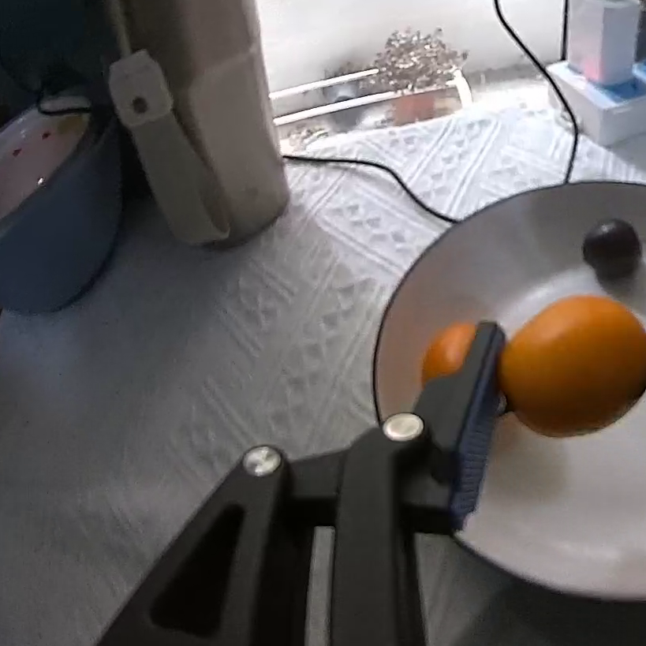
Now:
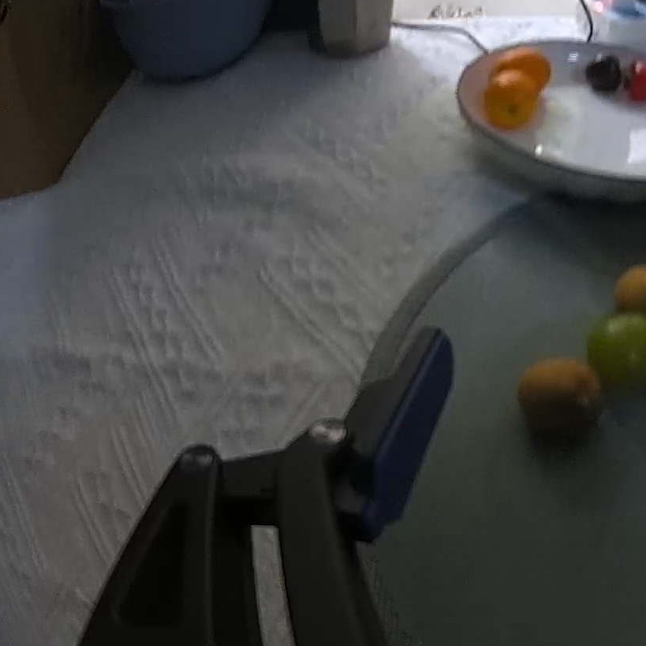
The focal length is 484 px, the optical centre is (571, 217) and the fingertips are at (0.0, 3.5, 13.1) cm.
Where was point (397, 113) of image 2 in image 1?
[303, 378]
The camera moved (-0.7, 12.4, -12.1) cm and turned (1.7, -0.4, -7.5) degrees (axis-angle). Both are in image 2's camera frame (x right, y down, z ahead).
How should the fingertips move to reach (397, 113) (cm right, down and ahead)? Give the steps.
In image 1: (303, 378)
Lens distortion: too large to triangulate
Depth ≈ 29.2 cm
Right of the camera ≈ -11.2 cm
Down from the camera ≈ -6.7 cm
From the fingertips = (right, down, depth) - fingertips = (-11.2, -6.7, 29.2) - (0.0, 3.5, 13.1) = (-11.2, -10.2, 16.1) cm
If I closed now, would that point be between the fingertips? no
